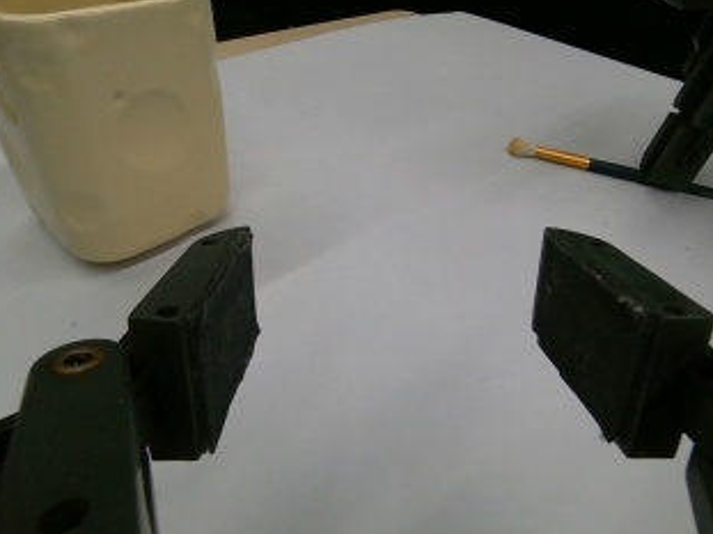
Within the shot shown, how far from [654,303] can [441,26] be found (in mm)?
564

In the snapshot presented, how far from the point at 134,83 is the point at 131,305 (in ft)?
0.299

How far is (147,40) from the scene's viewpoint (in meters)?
0.183

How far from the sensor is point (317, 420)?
0.592ft

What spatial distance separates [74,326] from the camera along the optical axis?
20.5cm

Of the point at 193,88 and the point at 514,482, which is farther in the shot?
the point at 193,88

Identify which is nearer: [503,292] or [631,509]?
[631,509]

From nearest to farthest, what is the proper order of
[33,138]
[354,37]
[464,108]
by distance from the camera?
[33,138] → [464,108] → [354,37]

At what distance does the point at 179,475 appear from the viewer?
0.531 feet

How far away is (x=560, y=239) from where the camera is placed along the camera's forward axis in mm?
98

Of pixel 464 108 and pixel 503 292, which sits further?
pixel 464 108

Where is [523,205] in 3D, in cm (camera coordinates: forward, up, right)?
(29.5, 3.7, 10.0)

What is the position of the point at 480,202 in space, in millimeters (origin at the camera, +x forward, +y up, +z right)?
(293, 38, 73)

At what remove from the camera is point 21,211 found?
0.260m

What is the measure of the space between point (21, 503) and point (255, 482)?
122 mm

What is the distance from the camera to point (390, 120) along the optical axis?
1.214 ft

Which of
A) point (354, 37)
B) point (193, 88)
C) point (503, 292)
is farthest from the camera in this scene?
point (354, 37)

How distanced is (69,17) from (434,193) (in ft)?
0.654

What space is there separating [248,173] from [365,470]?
0.197 meters

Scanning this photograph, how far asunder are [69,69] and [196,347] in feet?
0.475

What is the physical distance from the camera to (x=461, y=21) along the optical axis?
22.95 inches

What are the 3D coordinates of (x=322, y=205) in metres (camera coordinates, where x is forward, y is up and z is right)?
(0.282, 0.035, -0.019)

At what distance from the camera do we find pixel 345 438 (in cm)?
17.6
